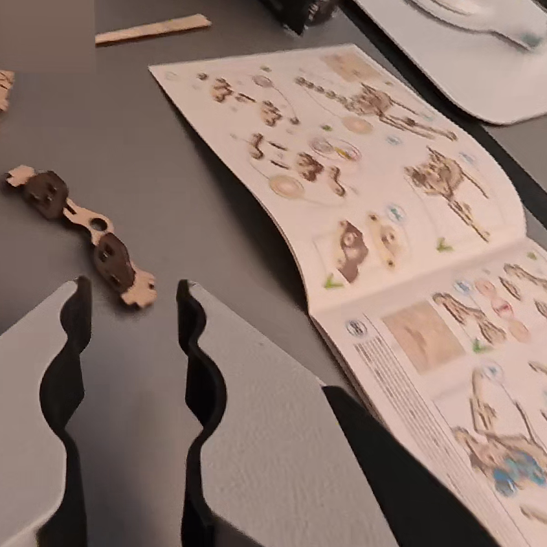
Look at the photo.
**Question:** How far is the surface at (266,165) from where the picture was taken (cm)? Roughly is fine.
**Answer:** 24 cm

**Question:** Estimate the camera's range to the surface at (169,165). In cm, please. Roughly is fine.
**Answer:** 23 cm

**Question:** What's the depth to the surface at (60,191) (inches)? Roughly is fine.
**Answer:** 7 in

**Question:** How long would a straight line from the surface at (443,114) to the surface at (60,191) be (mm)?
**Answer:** 242 mm

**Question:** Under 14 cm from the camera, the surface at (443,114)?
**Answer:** nope

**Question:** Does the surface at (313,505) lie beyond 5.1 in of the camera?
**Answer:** nope

